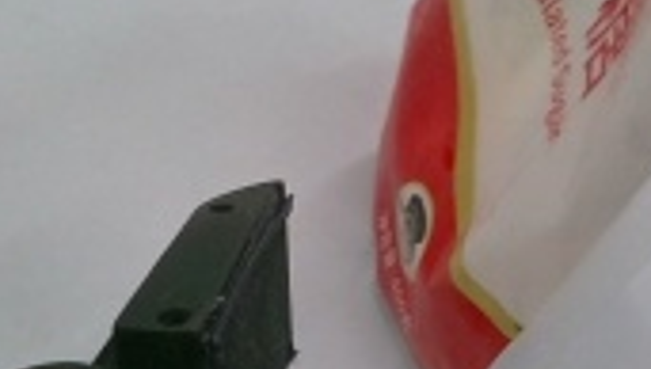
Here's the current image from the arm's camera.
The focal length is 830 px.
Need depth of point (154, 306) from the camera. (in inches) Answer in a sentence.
The distance between the lens and point (154, 306) is 3.1 in.
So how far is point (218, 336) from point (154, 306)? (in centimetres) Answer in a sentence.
From point (218, 336) to point (154, 306) it is 0.8 cm.
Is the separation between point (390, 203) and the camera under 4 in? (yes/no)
No.
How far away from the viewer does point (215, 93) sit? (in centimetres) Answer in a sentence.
The camera sees point (215, 93) at a depth of 24.2 cm.
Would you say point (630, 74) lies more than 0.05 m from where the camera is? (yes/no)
Yes.
